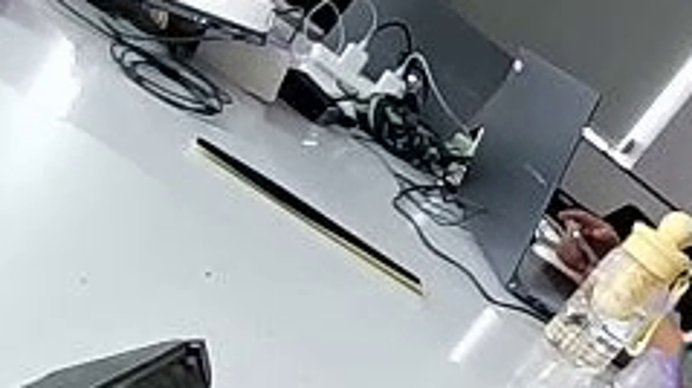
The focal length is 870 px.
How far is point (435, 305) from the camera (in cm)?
73.9
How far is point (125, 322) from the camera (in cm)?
37.4
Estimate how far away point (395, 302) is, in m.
0.668
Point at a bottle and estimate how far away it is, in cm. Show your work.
Location: (632, 291)
Edge pixels: (597, 264), (660, 314)
Size in the image = √((660 - 597)² + (314 - 264)²) = 80 px
Actual size ≈ 8.0 cm
Distance = focal length × actual size / size in the image = 870 × 8.0 / 80 = 87.0 cm
